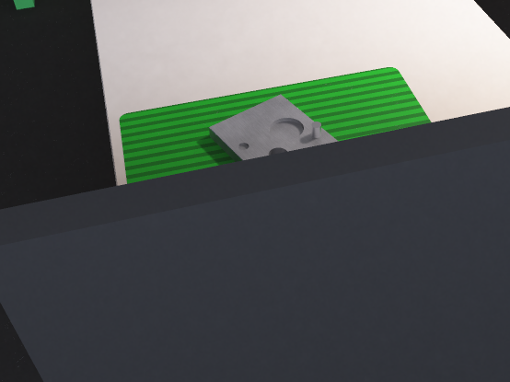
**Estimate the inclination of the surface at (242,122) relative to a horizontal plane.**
0°

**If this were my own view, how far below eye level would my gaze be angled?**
44°

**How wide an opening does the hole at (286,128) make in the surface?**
5 centimeters

